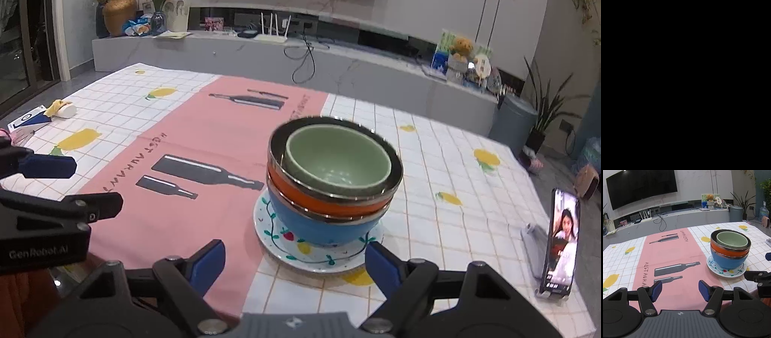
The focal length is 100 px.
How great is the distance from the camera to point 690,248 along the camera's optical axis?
473 millimetres

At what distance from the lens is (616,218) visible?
4.987 ft

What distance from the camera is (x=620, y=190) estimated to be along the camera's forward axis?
1191mm

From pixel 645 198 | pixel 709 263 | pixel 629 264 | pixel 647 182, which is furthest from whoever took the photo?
pixel 645 198

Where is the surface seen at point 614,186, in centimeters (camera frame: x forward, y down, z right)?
(111.6, -119.9, -121.1)

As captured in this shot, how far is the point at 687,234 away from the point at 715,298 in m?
0.547

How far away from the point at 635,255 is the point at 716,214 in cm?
158.2

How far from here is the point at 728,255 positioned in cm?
25.5

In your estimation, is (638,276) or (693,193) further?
(693,193)

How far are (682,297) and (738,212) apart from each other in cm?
168.3

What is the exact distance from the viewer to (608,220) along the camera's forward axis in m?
1.458

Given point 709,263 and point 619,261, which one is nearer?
point 709,263

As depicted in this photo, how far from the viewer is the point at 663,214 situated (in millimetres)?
1700

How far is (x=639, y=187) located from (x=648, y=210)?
485 mm

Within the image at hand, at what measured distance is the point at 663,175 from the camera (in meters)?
1.248

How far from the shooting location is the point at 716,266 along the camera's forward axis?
0.329m

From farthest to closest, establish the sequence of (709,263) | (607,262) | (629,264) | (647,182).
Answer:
1. (647,182)
2. (607,262)
3. (629,264)
4. (709,263)

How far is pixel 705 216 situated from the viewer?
1.640 metres

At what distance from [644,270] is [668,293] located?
0.512ft

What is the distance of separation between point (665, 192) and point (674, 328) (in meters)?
1.773

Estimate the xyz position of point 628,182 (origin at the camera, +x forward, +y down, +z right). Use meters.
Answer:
(1.160, -1.224, -0.937)

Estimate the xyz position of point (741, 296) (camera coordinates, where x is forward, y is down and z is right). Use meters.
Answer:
(0.081, 0.040, 0.053)

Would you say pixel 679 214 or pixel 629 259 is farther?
pixel 679 214
